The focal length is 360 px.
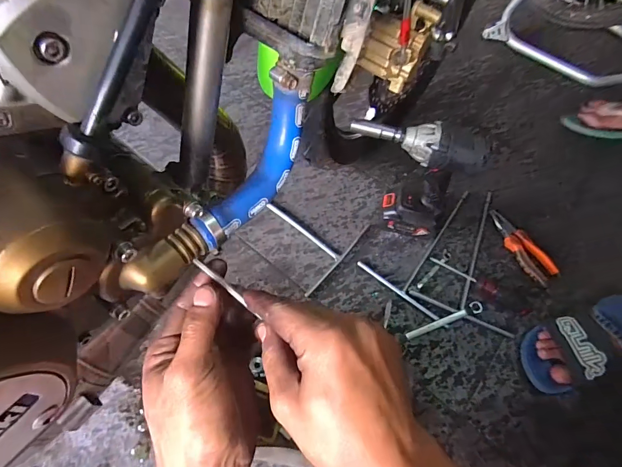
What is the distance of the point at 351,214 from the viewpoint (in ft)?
2.394

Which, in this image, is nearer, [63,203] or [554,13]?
[63,203]

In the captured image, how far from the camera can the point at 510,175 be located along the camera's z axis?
796 mm

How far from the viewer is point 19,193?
172 mm

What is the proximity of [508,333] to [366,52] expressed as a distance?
0.520 m

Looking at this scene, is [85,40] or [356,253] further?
[356,253]

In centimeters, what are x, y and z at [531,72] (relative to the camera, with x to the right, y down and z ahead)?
(61.6, -44.8, 100.4)

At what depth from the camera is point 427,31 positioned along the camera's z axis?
17.90 inches

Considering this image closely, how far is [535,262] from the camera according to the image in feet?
2.210

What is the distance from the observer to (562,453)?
54.7 cm

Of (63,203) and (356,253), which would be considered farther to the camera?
(356,253)

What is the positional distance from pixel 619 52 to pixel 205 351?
140.3 cm

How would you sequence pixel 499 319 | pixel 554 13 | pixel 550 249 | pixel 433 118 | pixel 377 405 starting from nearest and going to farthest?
pixel 377 405 → pixel 499 319 → pixel 550 249 → pixel 433 118 → pixel 554 13

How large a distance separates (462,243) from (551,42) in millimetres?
771

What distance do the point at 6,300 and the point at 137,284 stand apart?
0.077 metres

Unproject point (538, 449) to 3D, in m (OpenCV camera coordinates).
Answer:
(0.349, 0.331, 0.552)

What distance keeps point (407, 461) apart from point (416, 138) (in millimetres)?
435

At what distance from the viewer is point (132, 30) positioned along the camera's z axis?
0.173 metres

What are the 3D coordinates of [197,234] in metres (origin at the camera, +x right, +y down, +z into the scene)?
(-0.079, 0.001, 0.249)

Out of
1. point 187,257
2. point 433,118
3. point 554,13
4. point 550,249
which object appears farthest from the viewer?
point 554,13

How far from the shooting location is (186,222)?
249mm

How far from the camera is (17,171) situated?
18.0 centimetres

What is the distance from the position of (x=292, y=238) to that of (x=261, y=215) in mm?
80
